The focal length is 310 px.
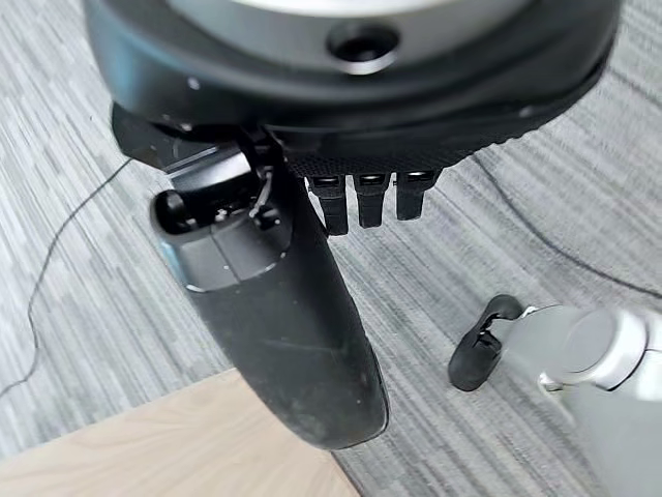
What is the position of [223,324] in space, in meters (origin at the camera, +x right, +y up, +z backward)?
(-0.024, -0.015, -0.073)

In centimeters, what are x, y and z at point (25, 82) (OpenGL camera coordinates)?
(-103.4, 60.0, -105.2)

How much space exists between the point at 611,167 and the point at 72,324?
1312 millimetres

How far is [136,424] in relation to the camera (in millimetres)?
380

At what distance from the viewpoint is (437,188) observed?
1.998 ft

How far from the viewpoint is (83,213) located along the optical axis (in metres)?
0.912

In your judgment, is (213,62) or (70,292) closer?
(213,62)

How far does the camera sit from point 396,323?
620mm

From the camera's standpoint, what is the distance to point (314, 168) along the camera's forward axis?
0.224ft

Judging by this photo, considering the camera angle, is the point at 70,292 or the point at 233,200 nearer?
the point at 233,200

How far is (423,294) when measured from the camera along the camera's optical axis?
0.608m

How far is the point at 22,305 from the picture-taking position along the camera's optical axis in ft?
3.245

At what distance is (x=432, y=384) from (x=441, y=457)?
130 mm

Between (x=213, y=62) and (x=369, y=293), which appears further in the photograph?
(x=369, y=293)

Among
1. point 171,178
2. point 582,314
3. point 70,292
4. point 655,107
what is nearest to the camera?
point 171,178

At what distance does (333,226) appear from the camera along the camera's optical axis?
16.1cm

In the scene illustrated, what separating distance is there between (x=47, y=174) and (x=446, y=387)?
4.172 ft

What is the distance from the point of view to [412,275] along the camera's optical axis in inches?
24.23

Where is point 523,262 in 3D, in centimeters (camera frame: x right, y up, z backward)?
(34.4, -0.6, -55.9)

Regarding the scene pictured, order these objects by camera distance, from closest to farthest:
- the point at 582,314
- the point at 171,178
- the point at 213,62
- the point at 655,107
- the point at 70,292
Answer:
the point at 213,62, the point at 171,178, the point at 582,314, the point at 655,107, the point at 70,292

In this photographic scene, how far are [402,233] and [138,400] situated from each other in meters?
0.782

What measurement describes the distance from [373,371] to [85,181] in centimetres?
112.3

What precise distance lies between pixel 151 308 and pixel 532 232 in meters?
0.872
